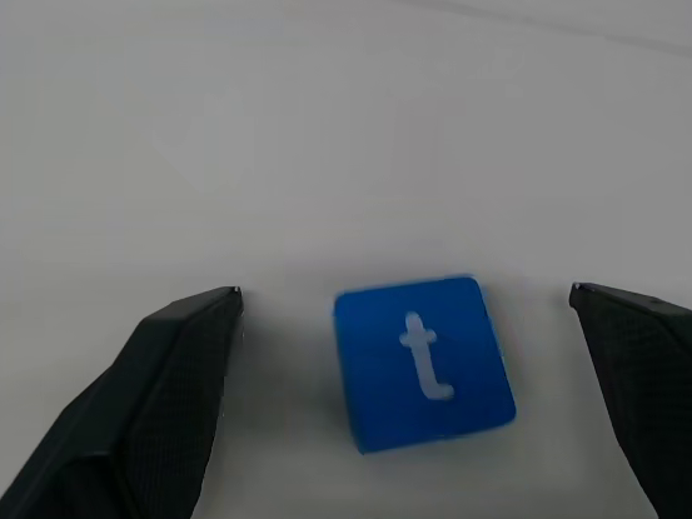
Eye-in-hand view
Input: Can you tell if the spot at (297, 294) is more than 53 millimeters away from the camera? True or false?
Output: true
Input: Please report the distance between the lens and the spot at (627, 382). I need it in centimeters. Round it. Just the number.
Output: 8
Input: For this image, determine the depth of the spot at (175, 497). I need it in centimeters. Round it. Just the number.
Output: 7
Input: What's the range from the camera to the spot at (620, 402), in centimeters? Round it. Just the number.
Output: 8
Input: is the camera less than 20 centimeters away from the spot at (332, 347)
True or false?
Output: true
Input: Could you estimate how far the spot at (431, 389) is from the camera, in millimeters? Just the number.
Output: 91
